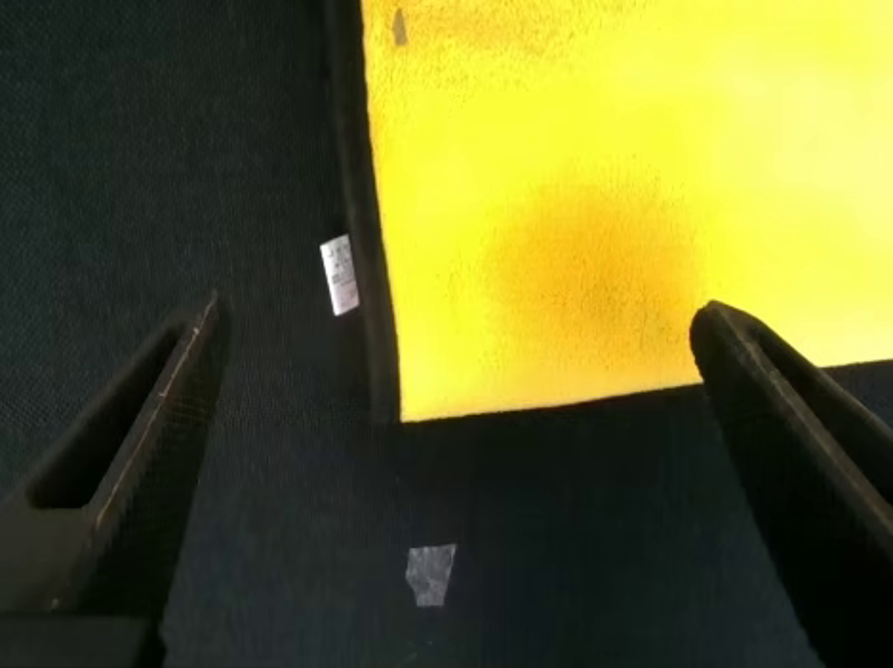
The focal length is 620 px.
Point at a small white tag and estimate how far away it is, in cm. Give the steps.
Pixel: (334, 250)
Endpoints: (333, 240), (348, 311)
Size in the image = √((348 - 333)² + (311 - 240)²) = 73 px
Physical size ≈ 2.4 cm
Depth = focal length · physical size / size in the image = 620 · 2.4 / 73 = 20.4 cm
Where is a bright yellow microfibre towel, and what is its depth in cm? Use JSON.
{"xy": [655, 155], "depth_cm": 18.7}
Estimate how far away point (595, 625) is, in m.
0.243
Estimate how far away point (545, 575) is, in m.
0.236
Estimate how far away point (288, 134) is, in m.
0.196
